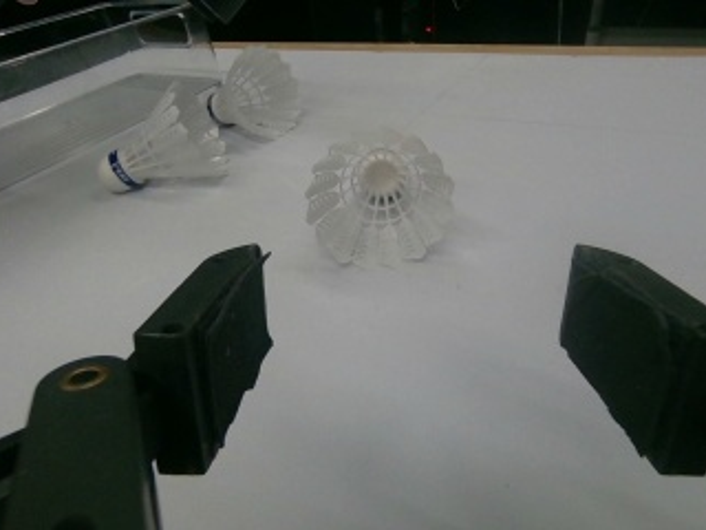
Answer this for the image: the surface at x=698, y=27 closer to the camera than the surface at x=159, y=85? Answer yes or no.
no
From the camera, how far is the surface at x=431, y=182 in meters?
0.212 metres
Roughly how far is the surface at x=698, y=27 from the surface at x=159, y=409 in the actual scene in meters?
1.583 metres
